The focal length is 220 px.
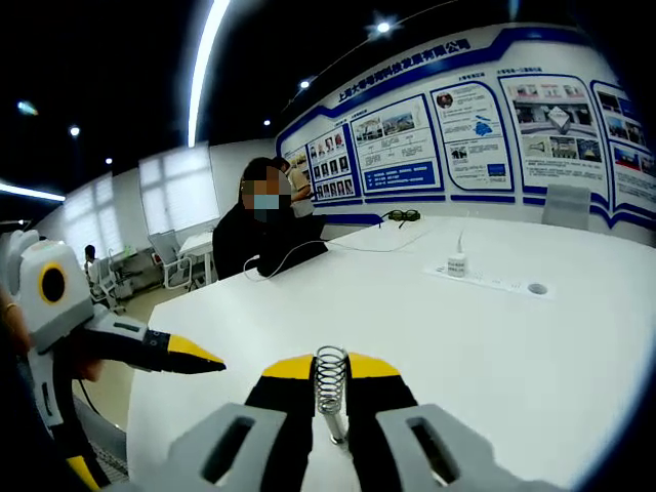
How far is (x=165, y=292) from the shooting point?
302.3 cm

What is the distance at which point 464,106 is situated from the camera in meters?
1.374

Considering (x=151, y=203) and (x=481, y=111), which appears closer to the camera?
(x=481, y=111)

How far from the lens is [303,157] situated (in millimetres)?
3767

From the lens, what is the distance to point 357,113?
2.436 meters

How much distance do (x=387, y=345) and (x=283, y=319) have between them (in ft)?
0.603

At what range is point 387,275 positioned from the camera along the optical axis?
0.442 metres

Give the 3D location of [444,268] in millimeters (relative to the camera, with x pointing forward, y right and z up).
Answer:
(415, 239, -32)

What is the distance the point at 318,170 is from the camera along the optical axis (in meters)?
3.546

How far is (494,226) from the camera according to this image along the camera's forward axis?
2.096 feet

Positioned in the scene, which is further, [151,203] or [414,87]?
[151,203]

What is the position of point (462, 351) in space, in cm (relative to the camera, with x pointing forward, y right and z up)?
(19.6, 15.0, -11.3)

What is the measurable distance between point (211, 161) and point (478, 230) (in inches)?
194.15

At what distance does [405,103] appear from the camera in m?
1.856

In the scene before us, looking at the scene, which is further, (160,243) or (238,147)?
(238,147)

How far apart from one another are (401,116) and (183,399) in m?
2.669

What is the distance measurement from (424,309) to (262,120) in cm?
497.6
